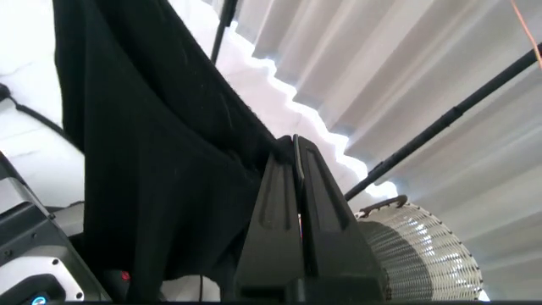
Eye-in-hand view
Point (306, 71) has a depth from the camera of 146.0 centimeters.
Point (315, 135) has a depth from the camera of 146.0 centimeters.
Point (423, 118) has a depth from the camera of 114.8 centimeters.
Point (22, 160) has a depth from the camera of 89.6 centimeters.
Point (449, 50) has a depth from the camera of 98.7 centimeters.
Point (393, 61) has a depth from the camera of 114.7 centimeters.
